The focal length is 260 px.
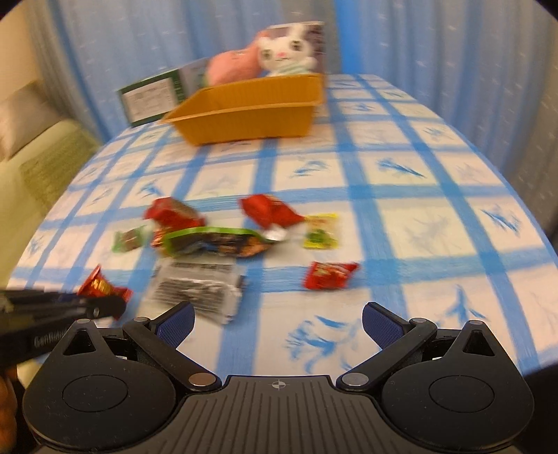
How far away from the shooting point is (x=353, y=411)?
46mm

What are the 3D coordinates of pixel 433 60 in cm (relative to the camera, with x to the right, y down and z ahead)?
(49.2, -57.3, 56.9)

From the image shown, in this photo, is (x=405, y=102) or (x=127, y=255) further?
(x=405, y=102)

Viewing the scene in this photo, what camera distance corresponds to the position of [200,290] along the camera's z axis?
0.198 m

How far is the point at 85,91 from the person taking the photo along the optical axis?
966 mm

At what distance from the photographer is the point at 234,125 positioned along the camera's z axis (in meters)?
0.376

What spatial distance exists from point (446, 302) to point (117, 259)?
34.0 centimetres

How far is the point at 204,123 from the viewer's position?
1.226ft

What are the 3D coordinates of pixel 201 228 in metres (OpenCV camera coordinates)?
(-0.069, -0.012, 0.228)

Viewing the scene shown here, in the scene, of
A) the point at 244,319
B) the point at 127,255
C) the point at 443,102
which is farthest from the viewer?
the point at 443,102

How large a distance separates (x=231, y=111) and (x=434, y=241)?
0.320 m

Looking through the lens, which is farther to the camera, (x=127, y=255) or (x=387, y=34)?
(x=387, y=34)

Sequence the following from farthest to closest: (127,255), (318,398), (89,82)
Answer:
1. (89,82)
2. (127,255)
3. (318,398)

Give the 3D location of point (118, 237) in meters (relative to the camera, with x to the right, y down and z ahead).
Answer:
(-0.191, -0.005, 0.270)

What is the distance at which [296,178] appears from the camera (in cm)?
32.0

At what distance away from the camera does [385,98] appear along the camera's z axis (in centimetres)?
49.7

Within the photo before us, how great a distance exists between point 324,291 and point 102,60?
1462 millimetres

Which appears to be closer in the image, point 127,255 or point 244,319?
point 244,319

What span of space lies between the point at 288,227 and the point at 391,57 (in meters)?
0.775

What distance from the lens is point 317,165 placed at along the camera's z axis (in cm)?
33.4

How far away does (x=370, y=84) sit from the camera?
0.604 metres

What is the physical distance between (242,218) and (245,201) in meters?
0.045

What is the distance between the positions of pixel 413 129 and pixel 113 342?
0.484 m
